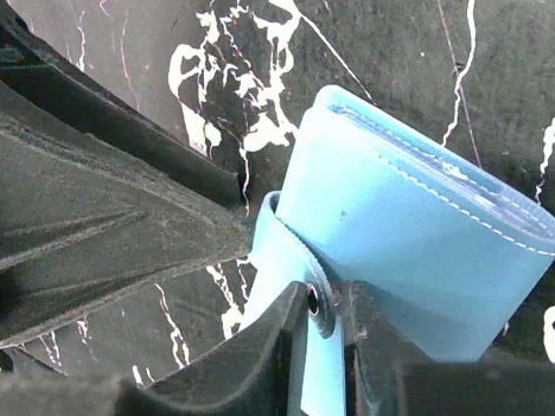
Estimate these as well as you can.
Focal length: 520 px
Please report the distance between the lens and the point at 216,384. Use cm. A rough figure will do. About 7 centimeters.
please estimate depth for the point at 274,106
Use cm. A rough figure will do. About 17 centimeters.
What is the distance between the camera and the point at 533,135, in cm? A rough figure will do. About 12 centimeters.
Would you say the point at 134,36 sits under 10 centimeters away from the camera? No.
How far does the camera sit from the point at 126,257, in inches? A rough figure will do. About 6 inches.
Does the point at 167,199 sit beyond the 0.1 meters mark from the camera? Yes.
